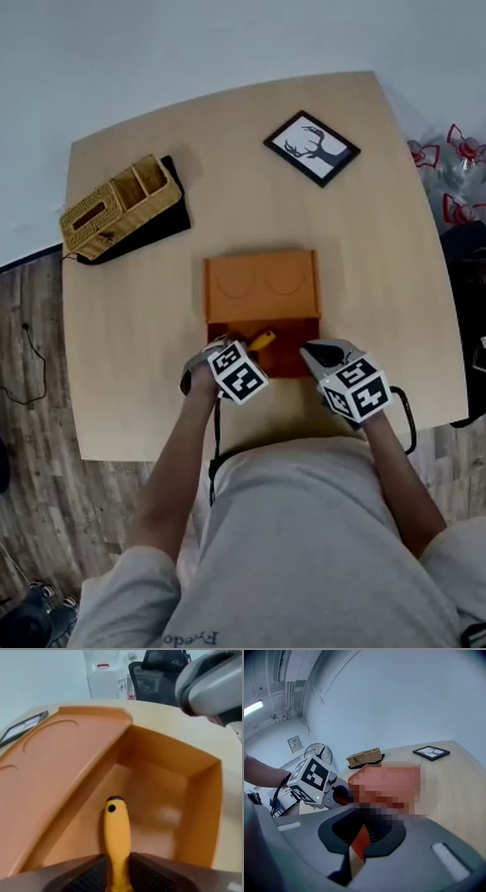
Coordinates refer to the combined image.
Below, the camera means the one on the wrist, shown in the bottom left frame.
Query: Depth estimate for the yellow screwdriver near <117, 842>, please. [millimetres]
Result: It's roughly 88 mm from the lens.
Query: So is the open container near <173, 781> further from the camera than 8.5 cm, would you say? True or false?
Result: true
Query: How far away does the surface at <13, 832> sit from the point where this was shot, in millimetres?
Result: Looks like 60 mm.
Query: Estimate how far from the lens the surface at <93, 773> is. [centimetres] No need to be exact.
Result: Approximately 13 cm.
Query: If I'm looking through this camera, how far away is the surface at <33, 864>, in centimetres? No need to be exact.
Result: 7 cm or so.
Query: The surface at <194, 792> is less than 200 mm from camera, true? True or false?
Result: true
